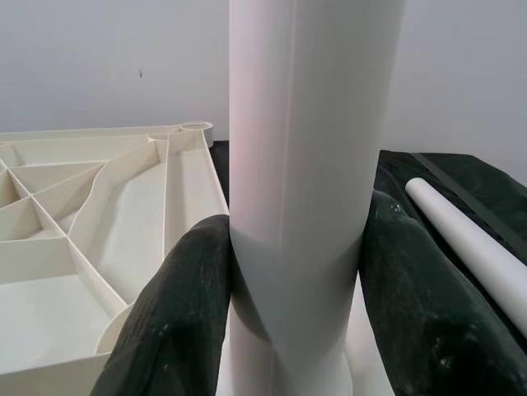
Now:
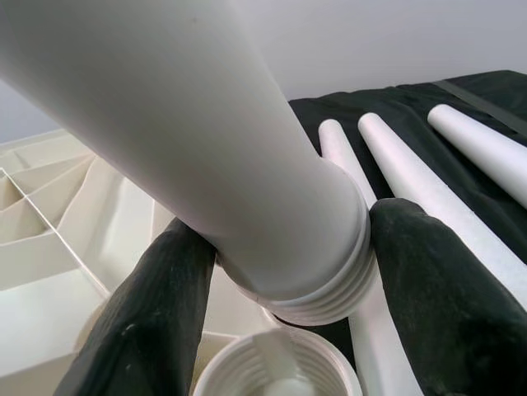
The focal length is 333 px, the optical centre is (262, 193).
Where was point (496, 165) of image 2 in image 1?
[458, 240]
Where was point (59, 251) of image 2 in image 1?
[64, 255]
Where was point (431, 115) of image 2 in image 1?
[408, 185]
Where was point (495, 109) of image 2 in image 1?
[459, 188]
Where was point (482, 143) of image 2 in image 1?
[449, 219]
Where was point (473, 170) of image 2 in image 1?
[438, 240]
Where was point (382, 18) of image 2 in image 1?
hidden
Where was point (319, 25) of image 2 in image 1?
hidden
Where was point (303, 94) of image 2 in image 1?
hidden
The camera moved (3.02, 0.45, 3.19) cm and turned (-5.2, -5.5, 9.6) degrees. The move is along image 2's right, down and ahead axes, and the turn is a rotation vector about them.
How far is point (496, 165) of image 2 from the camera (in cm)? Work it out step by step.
Match in image 1: (458, 240)
Lens distortion: small
With the camera's turn undone = (458, 240) rotated by (5.2, 5.5, -9.6) degrees = (506, 174)
Shift in x = 506 - 496 = 10 px
Pixels from centre = 506 - 262 = 244 px
Depth = (focal length · move right - pixels from centre · move ahead) / shift = (333 · 3.02 - 244 · 3.19) / 10 = (1005.66 - 778.36) / 10 = 227.3 / 10 = 22.7 cm
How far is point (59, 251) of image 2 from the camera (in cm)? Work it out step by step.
Match in image 1: (64, 255)
Lens distortion: small
With the camera's turn undone = (64, 255) rotated by (5.2, 5.5, -9.6) degrees = (117, 249)
Shift in x = 117 - 59 = 58 px
Pixels from centre = 117 - 262 = -145 px
Depth = (focal length · move right - pixels from centre · move ahead) / shift = (333 · 3.02 - (-145) · 3.19) / 58 = (1005.66 - (-462.55)) / 58 = 1468.21 / 58 = 25.3 cm
